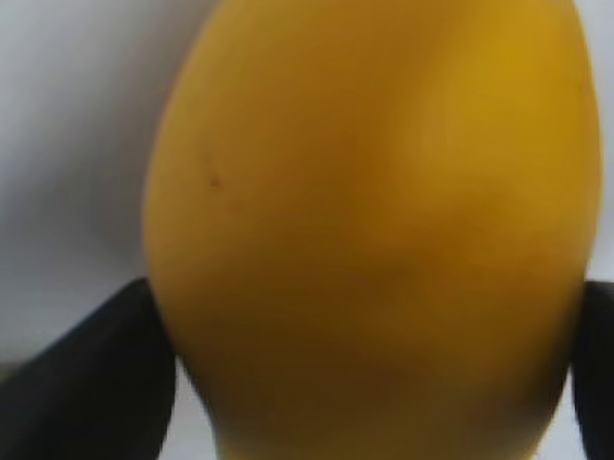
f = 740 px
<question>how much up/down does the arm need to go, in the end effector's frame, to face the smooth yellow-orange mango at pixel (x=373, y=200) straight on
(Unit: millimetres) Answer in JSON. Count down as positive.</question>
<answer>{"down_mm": -41}</answer>
